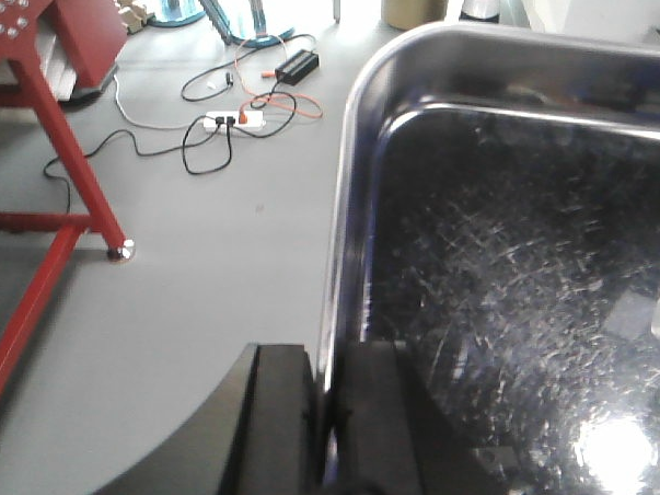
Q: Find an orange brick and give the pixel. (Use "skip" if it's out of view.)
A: skip
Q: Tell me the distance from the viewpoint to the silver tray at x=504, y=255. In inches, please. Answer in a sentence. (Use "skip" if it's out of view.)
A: Seen from the camera, the silver tray at x=504, y=255 lies at a depth of 8.1 in.
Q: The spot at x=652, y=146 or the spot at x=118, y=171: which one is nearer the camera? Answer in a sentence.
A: Between the spot at x=652, y=146 and the spot at x=118, y=171, the lens is nearest to the spot at x=652, y=146.
